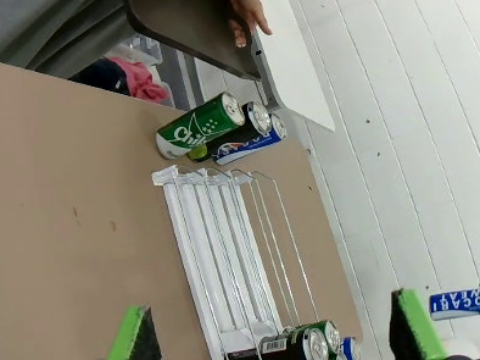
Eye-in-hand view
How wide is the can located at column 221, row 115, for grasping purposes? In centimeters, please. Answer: It measures about 4.6 cm.
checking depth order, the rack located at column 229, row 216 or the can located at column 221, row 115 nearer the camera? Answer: It looks like the can is nearer.
